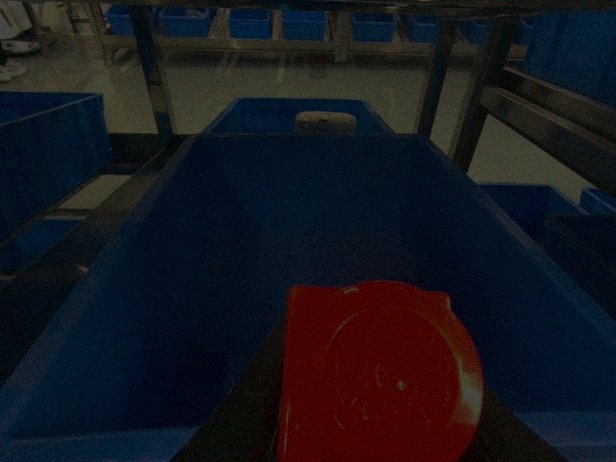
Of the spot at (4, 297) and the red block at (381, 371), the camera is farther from the spot at (4, 297).
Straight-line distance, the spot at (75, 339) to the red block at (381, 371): 23 centimeters.
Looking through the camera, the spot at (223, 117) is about 77 centimeters away.
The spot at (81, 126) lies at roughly 87 centimeters from the camera.
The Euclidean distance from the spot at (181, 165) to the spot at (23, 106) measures 80 centimeters.
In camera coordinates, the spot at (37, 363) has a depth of 21 centimeters.
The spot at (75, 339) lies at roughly 23 centimeters from the camera.
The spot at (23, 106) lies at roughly 96 centimeters from the camera.
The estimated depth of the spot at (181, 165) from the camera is 47 centimeters.
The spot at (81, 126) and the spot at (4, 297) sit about 56 centimeters from each other.
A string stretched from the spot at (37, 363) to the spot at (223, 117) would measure 65 centimeters.
